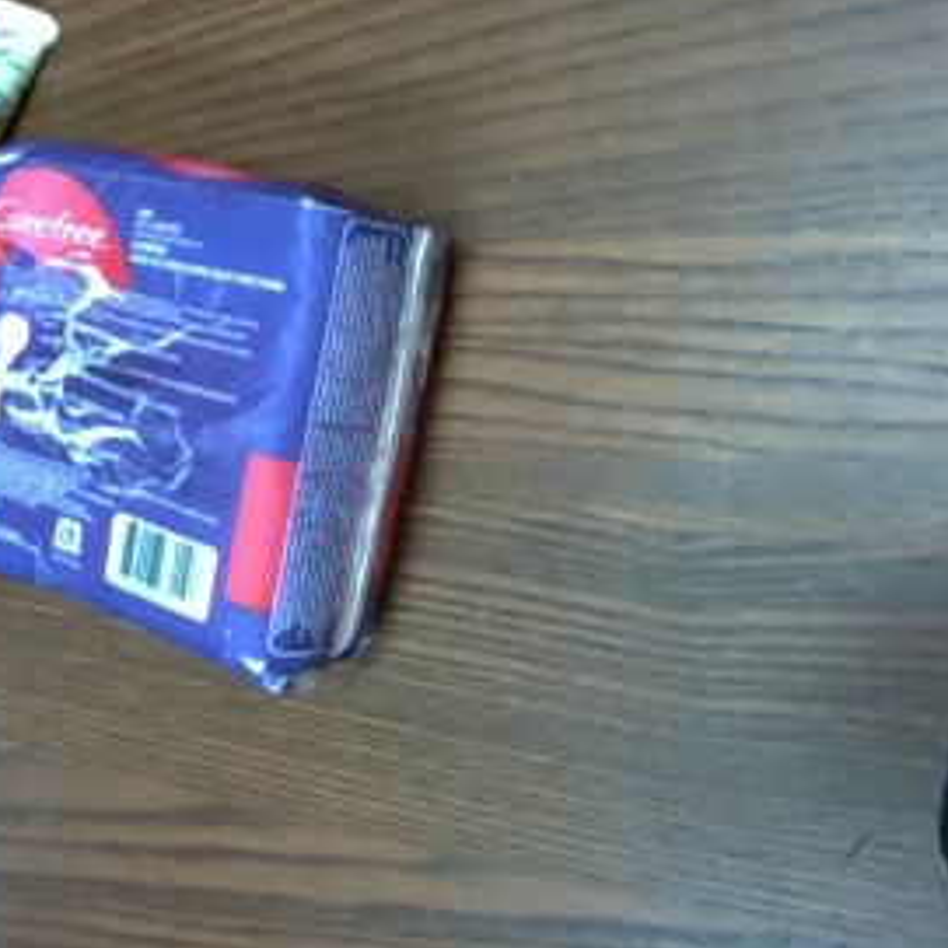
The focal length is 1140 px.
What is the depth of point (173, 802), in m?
0.347
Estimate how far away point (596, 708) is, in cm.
28.6
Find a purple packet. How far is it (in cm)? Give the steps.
Location: (201, 302)
Opposite edges: (125, 617), (220, 173)
Size in the image = √((220 − 125)² + (617 − 173)²) = 454 px
True size ≈ 11.6 cm
Depth = focal length × true size ÷ size in the image = 1140 × 11.6 ÷ 454 = 29.1 cm
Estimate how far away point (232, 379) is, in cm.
27.8
